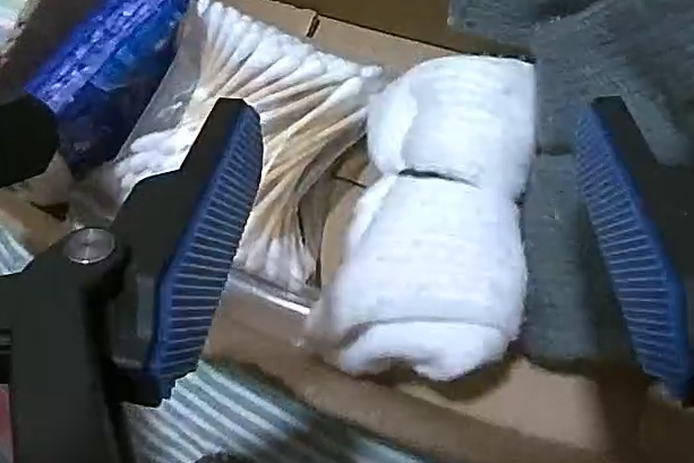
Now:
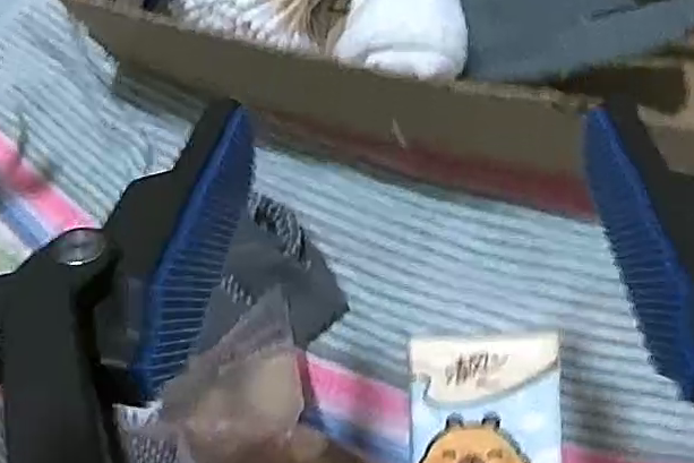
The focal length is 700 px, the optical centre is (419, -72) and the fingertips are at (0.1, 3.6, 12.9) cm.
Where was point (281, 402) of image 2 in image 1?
out of view
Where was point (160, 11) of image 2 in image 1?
[90, 187]
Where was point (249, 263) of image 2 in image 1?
out of view
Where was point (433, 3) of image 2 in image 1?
[477, 236]
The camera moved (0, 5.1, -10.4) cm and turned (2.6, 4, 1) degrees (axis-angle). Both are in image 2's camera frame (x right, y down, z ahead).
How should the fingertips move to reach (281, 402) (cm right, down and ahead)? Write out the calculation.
Same point in image 1: out of view, so can't triangulate
Estimated depth ≈ 17.6 cm
Right of the camera ≈ -4.2 cm
Down from the camera ≈ 14.5 cm
From the fingertips = (right, down, depth) − fingertips = (-4.2, 14.5, 17.6) − (0.1, 3.6, 12.9) = (-4.3, 10.9, 4.7) cm
Between the fingers? no
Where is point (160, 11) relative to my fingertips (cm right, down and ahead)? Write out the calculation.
Same point in image 1: (90, 187)
Lens distortion: too large to triangulate
Estimated depth ≈ 26.9 cm
Right of the camera ≈ -10.5 cm
Down from the camera ≈ 3.4 cm
From the fingertips = (right, down, depth) − fingertips = (-10.5, 3.4, 26.9) − (0.1, 3.6, 12.9) = (-10.6, -0.2, 14.0) cm
Between the fingers? no
